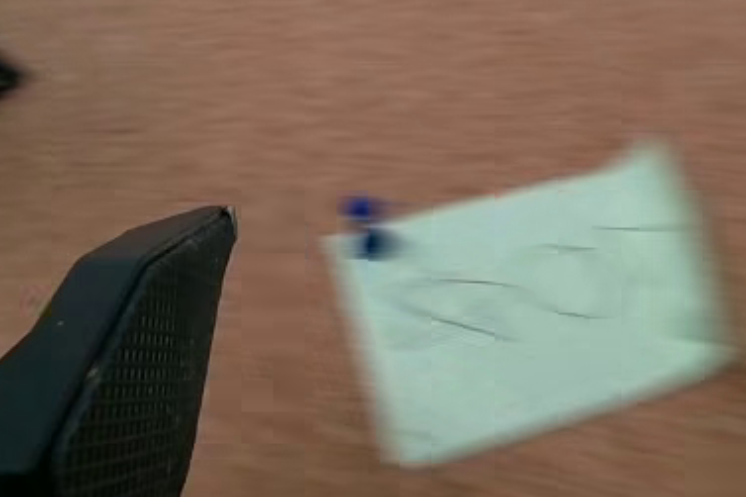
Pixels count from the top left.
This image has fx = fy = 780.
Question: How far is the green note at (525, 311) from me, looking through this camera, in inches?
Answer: approximately 5.9 inches

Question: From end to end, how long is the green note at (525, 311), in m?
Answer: approximately 0.073 meters

